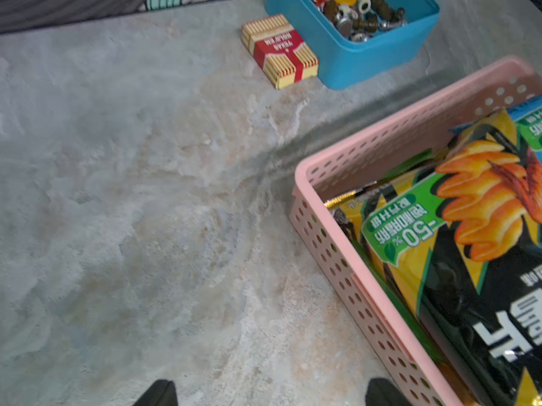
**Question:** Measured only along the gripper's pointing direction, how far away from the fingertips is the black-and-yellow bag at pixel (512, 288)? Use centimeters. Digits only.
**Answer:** 7.6

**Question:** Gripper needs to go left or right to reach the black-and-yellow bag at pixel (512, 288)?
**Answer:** right

